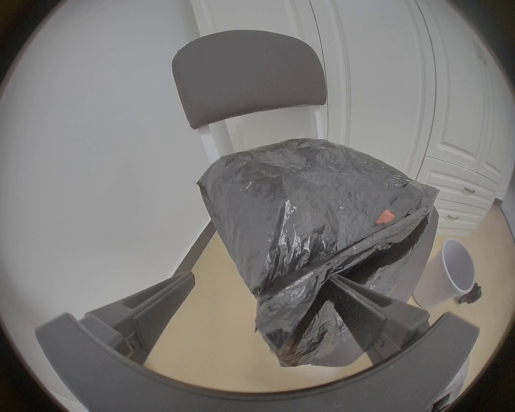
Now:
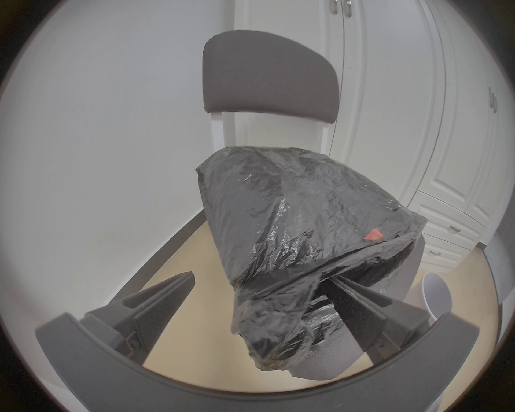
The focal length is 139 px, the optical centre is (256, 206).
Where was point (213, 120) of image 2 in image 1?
[202, 134]
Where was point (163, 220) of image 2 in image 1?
[181, 234]
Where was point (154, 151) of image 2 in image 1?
[157, 172]
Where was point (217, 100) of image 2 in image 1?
[199, 116]
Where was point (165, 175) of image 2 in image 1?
[172, 192]
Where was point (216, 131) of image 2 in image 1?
[207, 144]
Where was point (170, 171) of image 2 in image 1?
[176, 186]
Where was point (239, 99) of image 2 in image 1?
[222, 108]
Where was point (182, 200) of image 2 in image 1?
[194, 210]
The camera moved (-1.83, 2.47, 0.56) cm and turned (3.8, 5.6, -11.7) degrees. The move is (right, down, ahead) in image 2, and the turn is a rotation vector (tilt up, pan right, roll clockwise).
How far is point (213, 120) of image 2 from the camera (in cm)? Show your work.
Match in image 1: (202, 134)
Lens distortion: too large to triangulate
Estimated depth ≈ 26.2 cm
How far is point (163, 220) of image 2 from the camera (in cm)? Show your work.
Match in image 1: (181, 234)
Lens distortion: too large to triangulate
Estimated depth ≈ 58.8 cm
